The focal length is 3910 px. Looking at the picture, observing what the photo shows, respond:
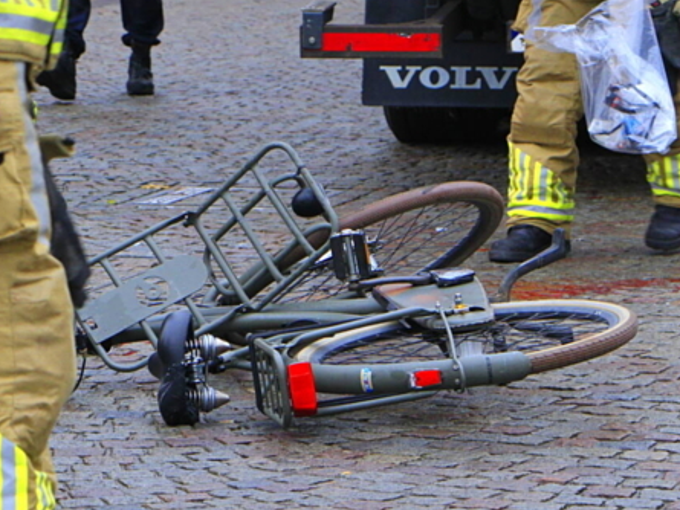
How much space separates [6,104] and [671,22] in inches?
273

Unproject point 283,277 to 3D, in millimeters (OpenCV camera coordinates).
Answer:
(-145, 57, 10009)

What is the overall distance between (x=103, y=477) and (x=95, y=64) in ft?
43.0

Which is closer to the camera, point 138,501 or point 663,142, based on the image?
point 138,501

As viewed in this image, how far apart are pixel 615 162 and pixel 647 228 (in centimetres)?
295

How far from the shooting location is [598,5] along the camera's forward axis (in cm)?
1303

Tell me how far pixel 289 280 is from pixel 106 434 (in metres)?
0.81

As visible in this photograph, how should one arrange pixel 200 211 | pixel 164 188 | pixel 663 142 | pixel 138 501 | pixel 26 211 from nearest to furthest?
pixel 26 211 < pixel 138 501 < pixel 200 211 < pixel 663 142 < pixel 164 188

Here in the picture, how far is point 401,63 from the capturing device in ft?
47.9

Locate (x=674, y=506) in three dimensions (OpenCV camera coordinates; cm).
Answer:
(70, 53, 817)

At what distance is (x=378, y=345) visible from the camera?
32.3 ft

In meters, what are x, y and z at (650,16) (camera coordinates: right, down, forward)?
(0.99, -0.76, 12.47)

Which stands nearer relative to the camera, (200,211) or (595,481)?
(595,481)

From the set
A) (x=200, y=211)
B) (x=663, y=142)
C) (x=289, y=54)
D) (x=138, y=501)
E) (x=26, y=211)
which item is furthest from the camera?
(x=289, y=54)

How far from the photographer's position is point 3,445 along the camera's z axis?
589cm

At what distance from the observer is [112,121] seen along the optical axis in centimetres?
1818

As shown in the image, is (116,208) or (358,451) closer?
(358,451)

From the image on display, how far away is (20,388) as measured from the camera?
5.91 m

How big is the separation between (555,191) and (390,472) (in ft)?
13.9

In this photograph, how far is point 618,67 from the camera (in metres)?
12.5

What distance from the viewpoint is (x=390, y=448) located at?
9116mm

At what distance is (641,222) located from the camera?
14336mm

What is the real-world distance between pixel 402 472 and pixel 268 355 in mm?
587
